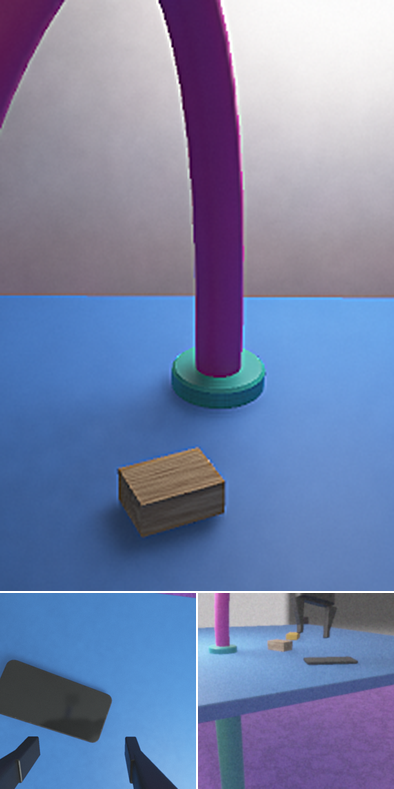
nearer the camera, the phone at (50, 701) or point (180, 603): phone at (50, 701)
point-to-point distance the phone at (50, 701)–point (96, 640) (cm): 10.5
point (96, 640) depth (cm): 23.1
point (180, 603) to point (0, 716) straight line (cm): 30.9
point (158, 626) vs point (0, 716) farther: point (158, 626)
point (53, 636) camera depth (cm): 22.2
